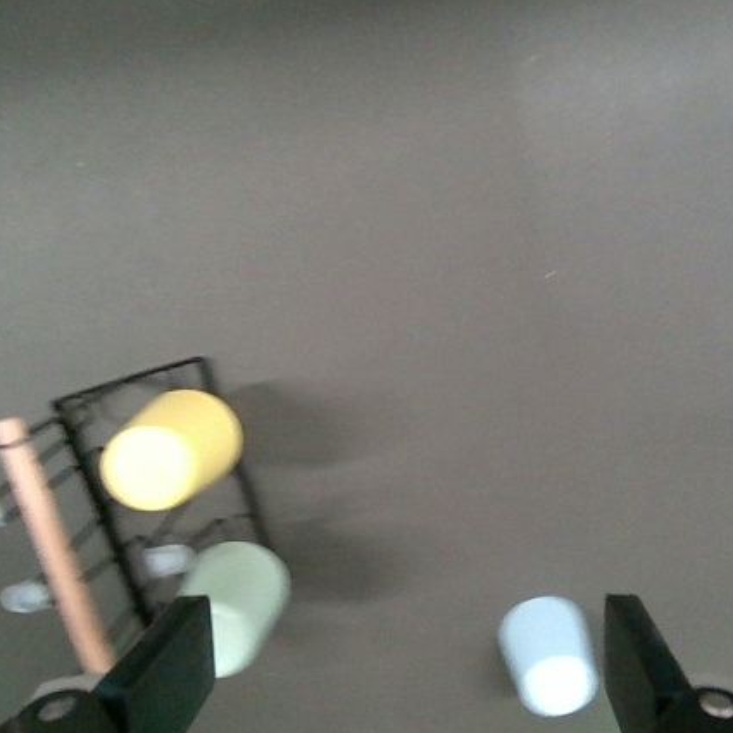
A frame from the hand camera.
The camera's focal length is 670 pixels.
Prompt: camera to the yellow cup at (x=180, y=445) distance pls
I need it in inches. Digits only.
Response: 17.0

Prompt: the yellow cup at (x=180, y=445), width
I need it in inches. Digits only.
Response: 2.7

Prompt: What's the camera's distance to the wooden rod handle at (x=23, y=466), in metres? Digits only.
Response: 0.402

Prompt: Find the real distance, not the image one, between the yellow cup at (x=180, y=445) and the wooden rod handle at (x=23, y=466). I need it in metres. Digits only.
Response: 0.090

